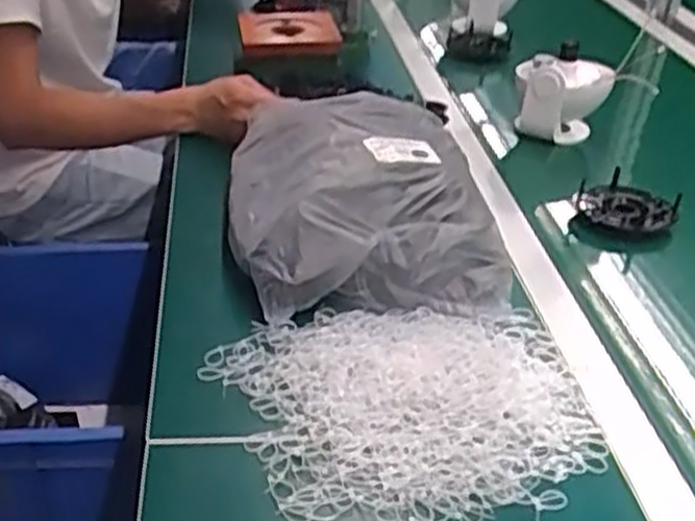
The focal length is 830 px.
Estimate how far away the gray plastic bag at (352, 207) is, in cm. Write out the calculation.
Endpoints: (226, 232), (500, 233)
True size ≈ 28.3 cm
Size in pixels = √((500 − 226)² + (233 − 232)²) = 274 px
Distance = focal length × true size / size in pixels = 830 × 28.3 / 274 = 85.7 cm
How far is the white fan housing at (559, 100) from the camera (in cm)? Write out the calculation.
Endpoints: (515, 76), (616, 76)
True size ≈ 12.9 cm
Size in pixels = 616 − 515 = 101 px
Distance = focal length × true size / size in pixels = 830 × 12.9 / 101 = 106.0 cm
